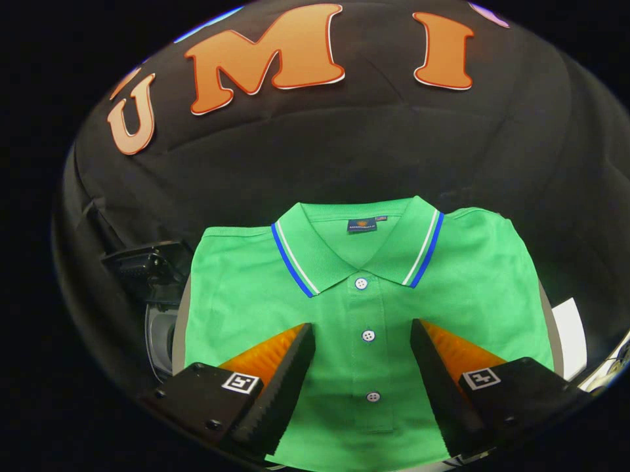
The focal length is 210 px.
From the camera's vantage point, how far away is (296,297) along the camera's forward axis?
0.554 ft

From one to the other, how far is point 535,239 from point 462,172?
24.26 inches

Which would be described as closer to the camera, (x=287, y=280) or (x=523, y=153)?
(x=287, y=280)

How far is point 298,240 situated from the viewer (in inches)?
7.94

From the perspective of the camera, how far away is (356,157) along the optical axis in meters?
0.531

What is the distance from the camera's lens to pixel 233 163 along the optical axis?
0.537 metres

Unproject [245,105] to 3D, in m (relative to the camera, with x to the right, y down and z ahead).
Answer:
(-0.196, -0.359, 0.397)

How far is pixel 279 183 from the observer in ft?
1.971

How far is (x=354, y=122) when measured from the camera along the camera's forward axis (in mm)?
448

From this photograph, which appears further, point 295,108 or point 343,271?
point 295,108

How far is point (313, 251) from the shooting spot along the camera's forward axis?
0.191 meters

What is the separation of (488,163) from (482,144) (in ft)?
0.317

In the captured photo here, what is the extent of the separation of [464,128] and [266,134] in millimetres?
552

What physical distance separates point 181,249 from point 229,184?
0.506 meters

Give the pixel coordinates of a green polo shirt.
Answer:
[363,301]

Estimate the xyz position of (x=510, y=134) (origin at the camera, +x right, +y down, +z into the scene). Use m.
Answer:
(0.597, -0.398, 0.374)

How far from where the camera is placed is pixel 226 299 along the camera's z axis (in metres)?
0.178
